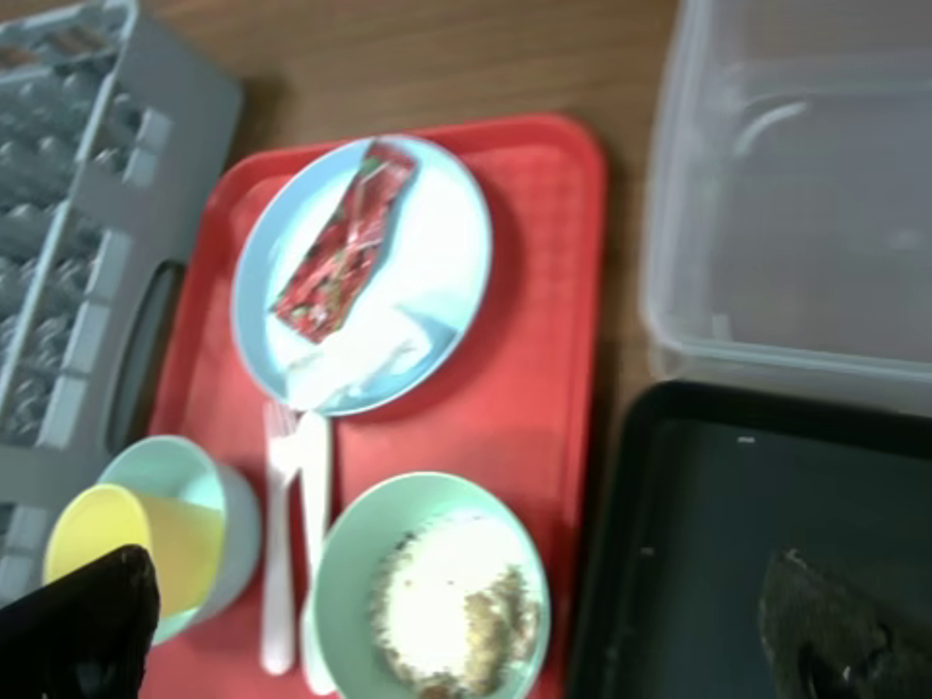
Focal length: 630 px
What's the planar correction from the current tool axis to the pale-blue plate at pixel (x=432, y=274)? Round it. Left 2 cm and down 5 cm
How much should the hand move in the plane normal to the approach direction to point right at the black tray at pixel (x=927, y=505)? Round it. Right 19 cm and down 10 cm
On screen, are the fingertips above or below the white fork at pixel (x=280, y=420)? Below
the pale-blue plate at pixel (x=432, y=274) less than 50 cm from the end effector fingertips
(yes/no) Yes
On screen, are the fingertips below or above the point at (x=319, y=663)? Above
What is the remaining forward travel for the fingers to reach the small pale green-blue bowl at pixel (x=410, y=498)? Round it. Approximately 19 cm
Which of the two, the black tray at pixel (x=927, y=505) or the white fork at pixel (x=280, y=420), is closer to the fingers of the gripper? The black tray
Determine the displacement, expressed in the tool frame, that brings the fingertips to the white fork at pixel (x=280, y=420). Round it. Left 11 cm, down 14 cm and forward 27 cm
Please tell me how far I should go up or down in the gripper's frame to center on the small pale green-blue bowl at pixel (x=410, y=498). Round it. Down 13 cm
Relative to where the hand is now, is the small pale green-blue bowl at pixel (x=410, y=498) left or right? Left
